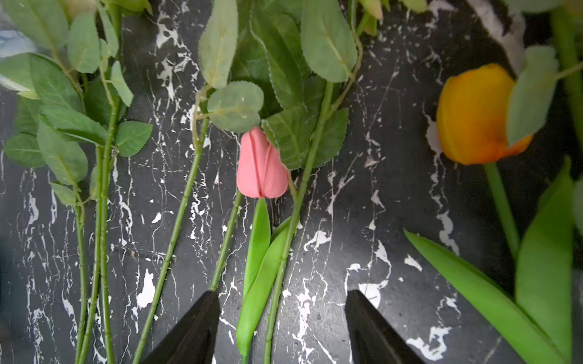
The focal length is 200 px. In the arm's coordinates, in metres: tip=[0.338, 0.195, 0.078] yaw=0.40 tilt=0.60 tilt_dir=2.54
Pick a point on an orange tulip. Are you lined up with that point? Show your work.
Orange tulip: at (473, 117)
Going straight down, the gripper lands at: (318, 260)
Gap right in the image: about 0.079 m
Gap up in the image: about 0.081 m
Image right, in the arm's axes = (cos(yaw), sin(yaw)) = (cos(0.40), sin(0.40)) = (0.921, 0.389)
Image up, in the arm's axes = (-sin(yaw), cos(yaw)) = (-0.389, 0.921)
Move = gap right * image right + gap up * image up = 0.079 * (0.921, 0.389) + 0.081 * (-0.389, 0.921) = (0.041, 0.105) m
Goal = tip + move = (0.338, 0.195) + (0.041, 0.105) = (0.379, 0.300) m
Distance to move = sqrt(0.041^2 + 0.105^2) = 0.113 m
Lined up (within 0.02 m)? 0.113 >= 0.02, so no
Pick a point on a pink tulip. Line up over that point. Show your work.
Pink tulip: at (262, 167)
Going straight down, the gripper lands at: (318, 260)
Gap right in the image: about -0.029 m
Gap up in the image: about 0.062 m
Image right, in the arm's axes = (cos(yaw), sin(yaw)) = (cos(0.40), sin(0.40)) = (0.921, 0.389)
Image up, in the arm's axes = (-sin(yaw), cos(yaw)) = (-0.389, 0.921)
Move = gap right * image right + gap up * image up = -0.029 * (0.921, 0.389) + 0.062 * (-0.389, 0.921) = (-0.051, 0.046) m
Goal = tip + move = (0.338, 0.195) + (-0.051, 0.046) = (0.287, 0.241) m
Distance to move = sqrt((-0.051)^2 + 0.046^2) = 0.069 m
Lined up already (within 0.02 m)? 0.069 >= 0.02, so no
